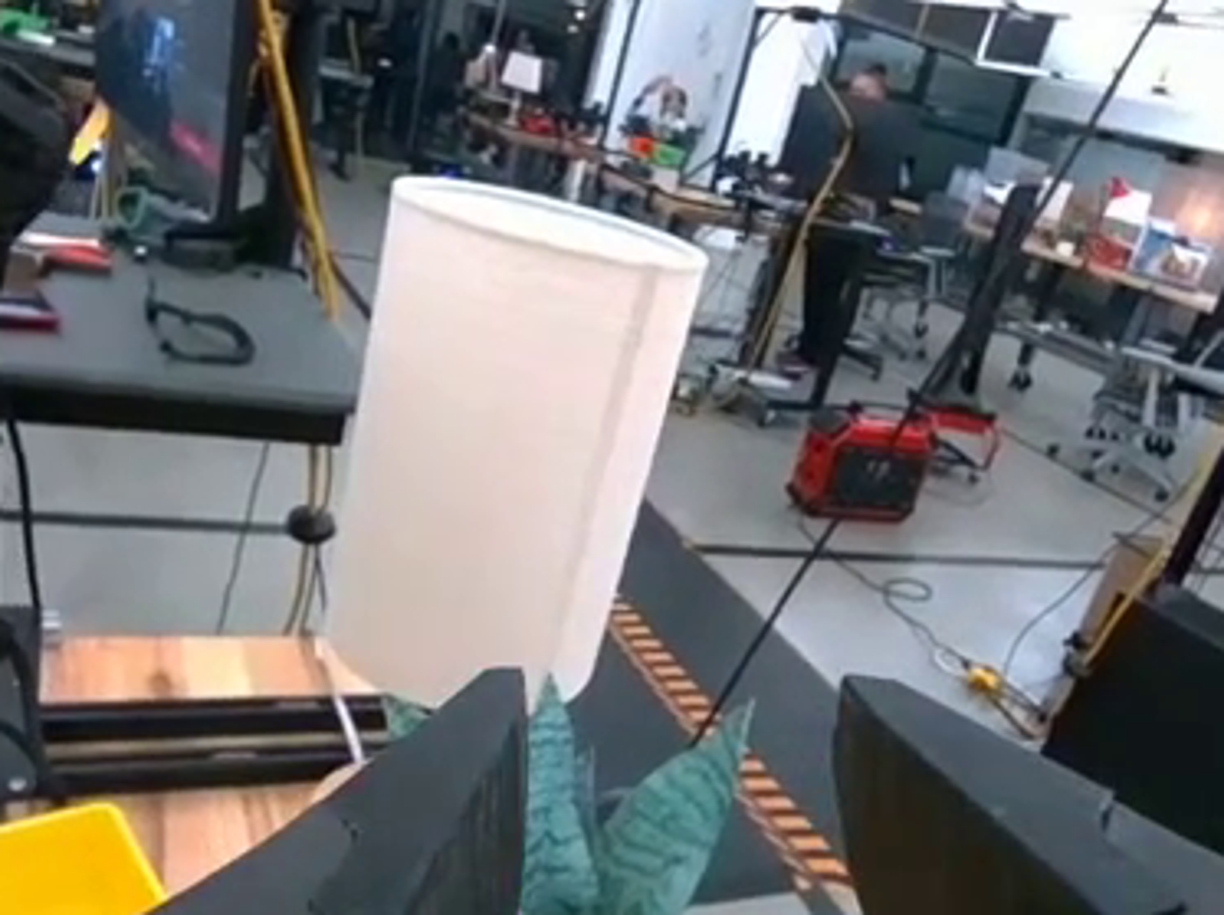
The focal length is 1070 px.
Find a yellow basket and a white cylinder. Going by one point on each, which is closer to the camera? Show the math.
Yellow basket: pixel (50, 874), depth ≈ 55.4 cm
White cylinder: pixel (539, 290), depth ≈ 46.6 cm
Comparison: 46.6 < 55.4
Answer: white cylinder
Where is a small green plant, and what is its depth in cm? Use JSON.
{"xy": [612, 874], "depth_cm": 47.0}
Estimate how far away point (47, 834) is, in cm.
54.9
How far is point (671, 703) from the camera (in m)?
2.497
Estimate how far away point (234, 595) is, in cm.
251.4
